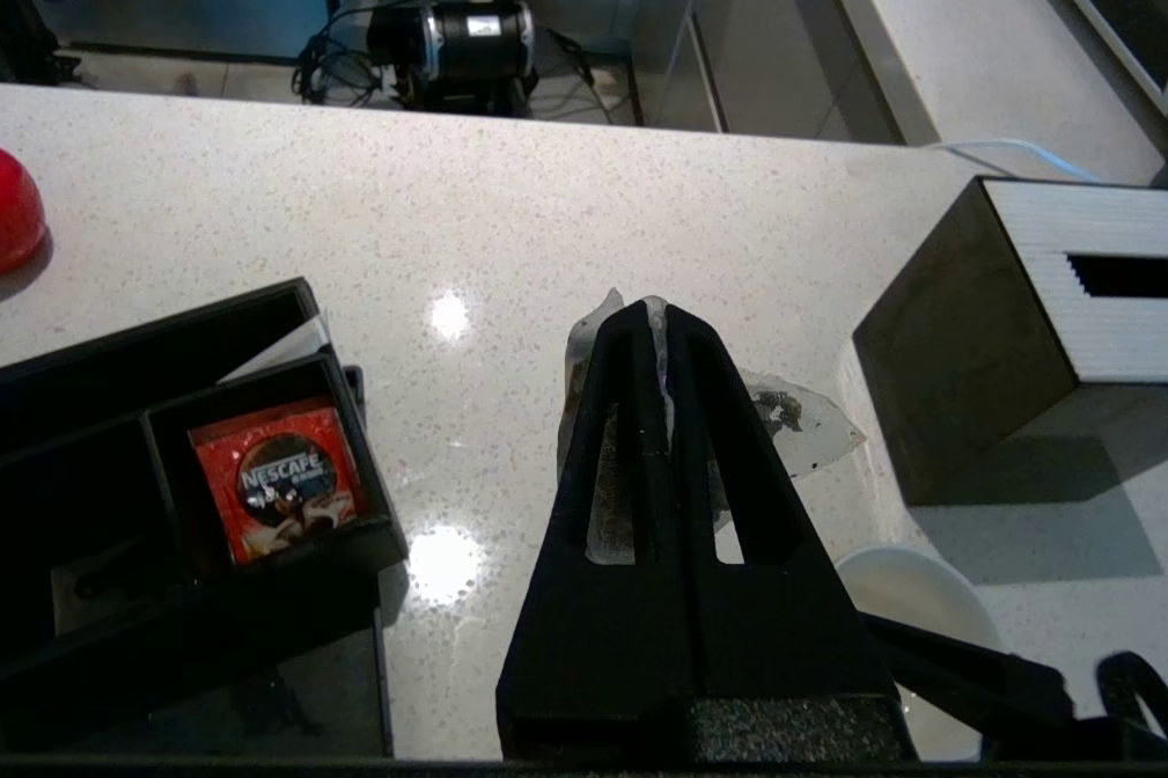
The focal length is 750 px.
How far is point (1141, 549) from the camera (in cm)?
47.1
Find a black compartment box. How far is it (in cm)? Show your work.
Location: (63, 481)
Edges: (106, 336), (212, 685)
Apparent size = √((212 - 106)² + (685 - 336)²) = 365 px
Real size ≈ 16.9 cm
Depth = focal length × real size / apparent size = 750 × 16.9 / 365 = 34.7 cm
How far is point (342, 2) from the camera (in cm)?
151.0
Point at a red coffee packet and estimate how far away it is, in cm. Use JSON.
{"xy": [273, 452], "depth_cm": 34.7}
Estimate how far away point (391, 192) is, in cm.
52.0
